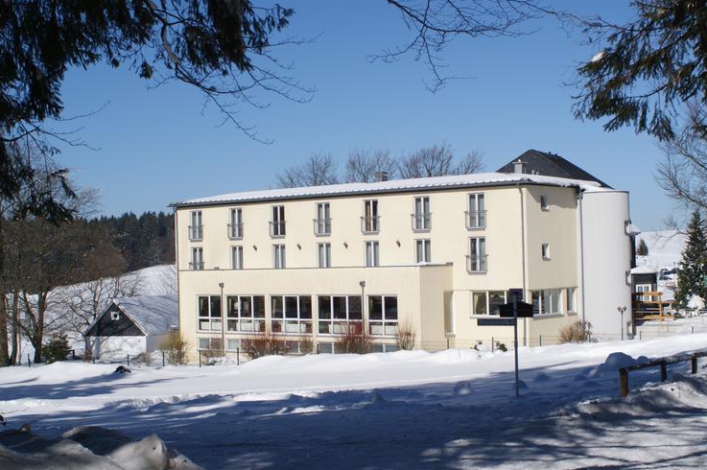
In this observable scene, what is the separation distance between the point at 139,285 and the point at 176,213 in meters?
13.7

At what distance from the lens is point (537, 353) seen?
32.3 m

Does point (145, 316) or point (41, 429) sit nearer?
point (41, 429)

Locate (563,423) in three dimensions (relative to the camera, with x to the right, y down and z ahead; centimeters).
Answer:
(268, 241, 1195)

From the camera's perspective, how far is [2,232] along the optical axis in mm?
38058

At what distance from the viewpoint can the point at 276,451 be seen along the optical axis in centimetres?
977

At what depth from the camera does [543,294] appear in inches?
1867

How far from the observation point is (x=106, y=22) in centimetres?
940

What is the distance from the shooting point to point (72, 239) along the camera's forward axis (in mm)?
44194

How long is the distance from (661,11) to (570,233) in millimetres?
39868

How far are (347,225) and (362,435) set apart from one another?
130 ft

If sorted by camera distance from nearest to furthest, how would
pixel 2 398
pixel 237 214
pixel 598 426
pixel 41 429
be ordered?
pixel 598 426
pixel 41 429
pixel 2 398
pixel 237 214

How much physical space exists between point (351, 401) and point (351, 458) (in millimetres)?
8504

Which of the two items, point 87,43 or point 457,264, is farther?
point 457,264

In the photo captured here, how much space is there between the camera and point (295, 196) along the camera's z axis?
173ft

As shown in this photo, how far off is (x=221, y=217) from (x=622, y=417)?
145 feet

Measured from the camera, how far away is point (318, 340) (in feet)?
156

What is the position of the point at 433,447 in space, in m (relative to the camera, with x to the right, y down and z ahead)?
(0.85, 2.28, 10.06)

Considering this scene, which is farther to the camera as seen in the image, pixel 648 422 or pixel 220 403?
pixel 220 403

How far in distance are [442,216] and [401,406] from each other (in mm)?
32567

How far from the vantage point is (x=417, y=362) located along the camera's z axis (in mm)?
32512

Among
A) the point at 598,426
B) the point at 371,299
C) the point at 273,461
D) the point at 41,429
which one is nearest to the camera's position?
the point at 273,461

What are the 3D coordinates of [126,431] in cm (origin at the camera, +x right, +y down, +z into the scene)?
(-324, 279, 1344)
